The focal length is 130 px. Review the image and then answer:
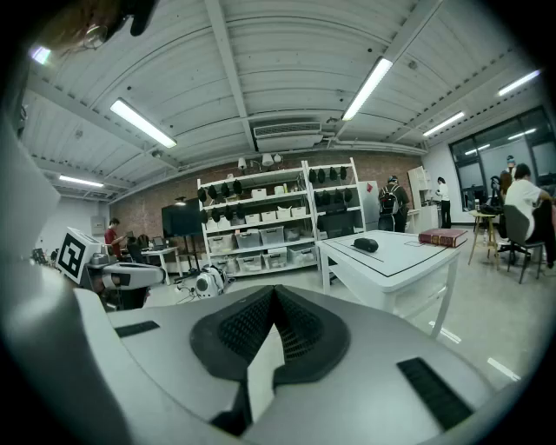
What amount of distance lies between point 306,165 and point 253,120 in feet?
4.300

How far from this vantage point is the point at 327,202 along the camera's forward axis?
2.199 metres

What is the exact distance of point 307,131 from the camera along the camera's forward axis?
2200 mm

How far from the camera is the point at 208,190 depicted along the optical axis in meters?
2.181

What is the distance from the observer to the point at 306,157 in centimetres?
292.2

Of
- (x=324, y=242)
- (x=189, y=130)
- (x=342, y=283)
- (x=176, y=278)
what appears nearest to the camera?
(x=324, y=242)

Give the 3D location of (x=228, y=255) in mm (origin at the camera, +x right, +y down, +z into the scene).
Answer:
(-879, 629, 2230)

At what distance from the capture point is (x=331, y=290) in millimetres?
1551

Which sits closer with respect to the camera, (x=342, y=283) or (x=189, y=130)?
(x=342, y=283)

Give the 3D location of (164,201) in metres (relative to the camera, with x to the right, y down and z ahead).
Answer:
(-2.985, -0.526, 2.833)

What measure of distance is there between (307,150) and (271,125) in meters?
1.113

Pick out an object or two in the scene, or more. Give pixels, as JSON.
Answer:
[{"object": "glasses case", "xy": [365, 246]}]

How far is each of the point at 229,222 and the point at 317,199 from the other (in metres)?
1.586

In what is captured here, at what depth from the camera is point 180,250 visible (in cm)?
273.3

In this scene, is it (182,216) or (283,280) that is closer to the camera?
(283,280)

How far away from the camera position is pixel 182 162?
285.1cm

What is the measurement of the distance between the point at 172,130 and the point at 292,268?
3.304 m

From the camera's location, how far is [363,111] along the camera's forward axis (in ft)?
6.220
